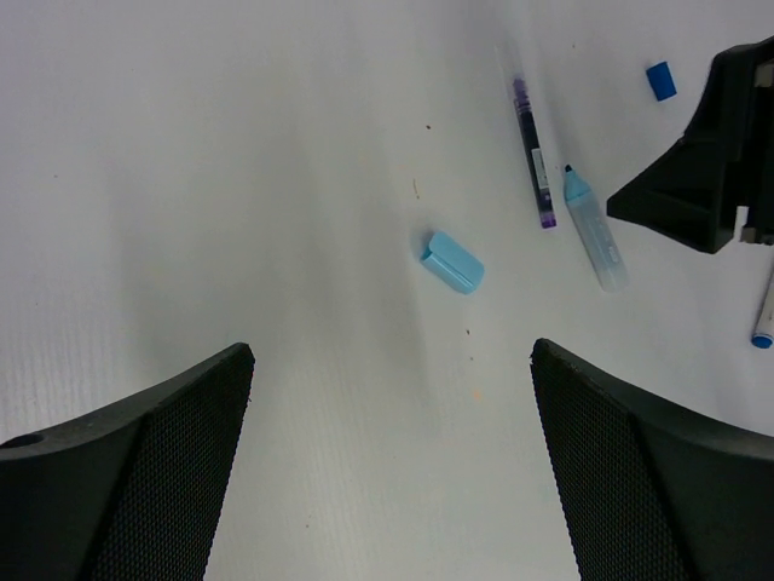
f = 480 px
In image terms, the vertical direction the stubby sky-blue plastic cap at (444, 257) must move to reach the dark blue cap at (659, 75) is up.
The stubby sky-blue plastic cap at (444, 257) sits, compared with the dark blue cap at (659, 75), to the left in the photo.
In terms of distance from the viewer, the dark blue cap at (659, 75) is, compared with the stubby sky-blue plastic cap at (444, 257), farther.
